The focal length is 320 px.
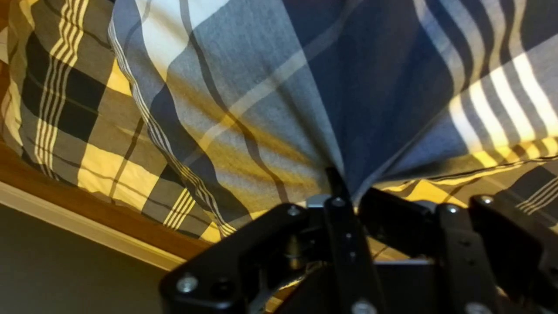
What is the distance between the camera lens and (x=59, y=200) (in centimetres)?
178.0

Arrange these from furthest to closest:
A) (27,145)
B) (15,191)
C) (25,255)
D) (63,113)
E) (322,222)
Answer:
(15,191), (25,255), (27,145), (63,113), (322,222)

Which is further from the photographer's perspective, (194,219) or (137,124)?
(194,219)

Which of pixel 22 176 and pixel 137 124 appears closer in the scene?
pixel 137 124

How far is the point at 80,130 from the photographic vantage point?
644 mm

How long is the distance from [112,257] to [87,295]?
8.96 inches

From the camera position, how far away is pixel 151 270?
6.061ft

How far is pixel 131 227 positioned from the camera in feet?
6.14

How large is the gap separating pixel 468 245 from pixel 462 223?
1.9 centimetres

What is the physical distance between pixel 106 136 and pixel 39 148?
0.558 feet

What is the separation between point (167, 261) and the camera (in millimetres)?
1940

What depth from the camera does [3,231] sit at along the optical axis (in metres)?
1.58

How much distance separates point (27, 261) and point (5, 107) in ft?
3.89

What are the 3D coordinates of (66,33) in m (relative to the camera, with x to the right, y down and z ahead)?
(-0.361, -0.211, 0.539)

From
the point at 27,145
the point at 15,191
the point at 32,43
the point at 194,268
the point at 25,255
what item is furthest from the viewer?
the point at 15,191

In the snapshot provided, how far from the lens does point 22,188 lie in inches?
68.47

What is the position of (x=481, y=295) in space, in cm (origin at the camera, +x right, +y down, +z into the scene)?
(4.6, 3.1, 7.3)

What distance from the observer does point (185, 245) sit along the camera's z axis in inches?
76.36

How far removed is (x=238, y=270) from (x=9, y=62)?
2.689 ft

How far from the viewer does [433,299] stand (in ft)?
0.26

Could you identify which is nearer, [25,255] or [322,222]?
[322,222]

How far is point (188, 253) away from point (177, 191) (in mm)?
1397

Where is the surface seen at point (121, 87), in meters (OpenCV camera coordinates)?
(-0.295, -0.132, 0.592)
